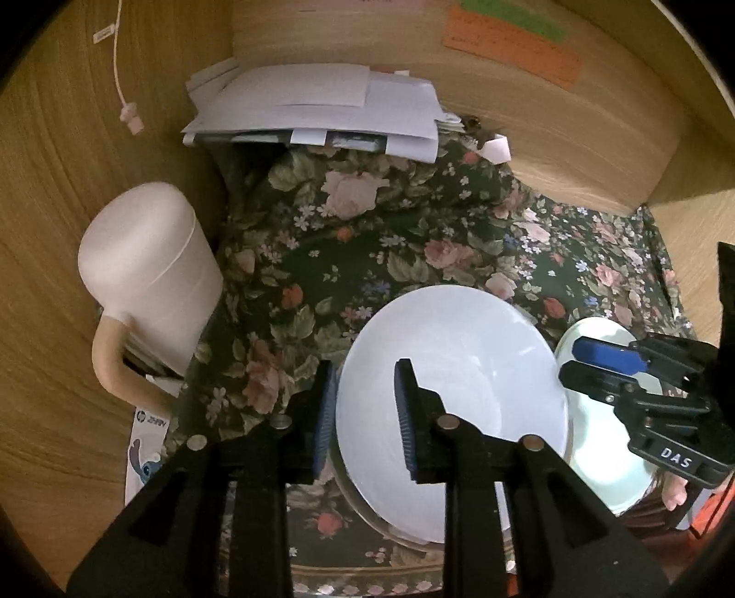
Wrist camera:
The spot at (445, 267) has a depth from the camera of 11.0 inches.
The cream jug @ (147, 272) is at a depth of 4.2 inches.
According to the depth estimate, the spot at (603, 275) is 12.0 inches from the camera.
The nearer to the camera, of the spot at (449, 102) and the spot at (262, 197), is the spot at (262, 197).
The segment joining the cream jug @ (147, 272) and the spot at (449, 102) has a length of 15.0 inches.
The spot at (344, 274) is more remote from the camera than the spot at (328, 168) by 1.5 inches.
